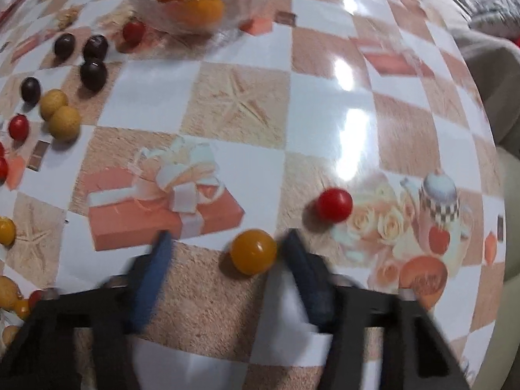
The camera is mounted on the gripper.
- Which direction should the orange-yellow tomato at 253,248 be nudged, left or right, to bring it sideways toward the red tomato at 335,203 in the picture? Return JSON.
- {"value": "right"}
- If a tracker's offset is estimated x minus true x (rightward positive), and it put the estimate on the tan round fruit at 55,98 when the truth was the red tomato at 335,203, is the offset negative or positive? Return JSON.
- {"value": "negative"}
- With the camera held level facing north, which way from centre lies the tan round fruit at 55,98, east or west? Return JSON.
- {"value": "west"}
